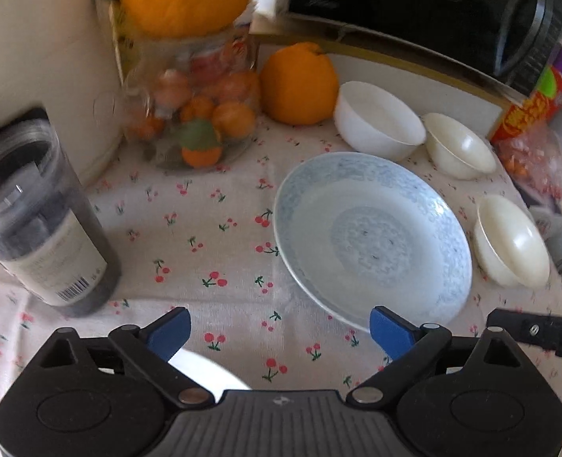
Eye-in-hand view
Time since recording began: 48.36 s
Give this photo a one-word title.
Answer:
Tableware
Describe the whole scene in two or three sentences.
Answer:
A table is covered with a pale cloth patterned with small red cherries, and a large pale blue-grey oval dish sits on it with several white bowls nearby. A clear container of orange fruit and a round orange object stand at the back, next to a dark glossy appliance. A dark cylinder with a barcode label is on the left, and black gripper parts fill the bottom edge.
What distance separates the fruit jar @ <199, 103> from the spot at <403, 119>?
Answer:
~24.2 centimetres
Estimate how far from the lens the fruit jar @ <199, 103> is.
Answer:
~23.3 centimetres
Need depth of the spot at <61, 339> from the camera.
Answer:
~7.1 centimetres
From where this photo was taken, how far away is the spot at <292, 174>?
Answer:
~24.0 centimetres
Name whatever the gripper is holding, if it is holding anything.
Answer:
Nothing
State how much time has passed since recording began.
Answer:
48.36 s have passed since recording began.
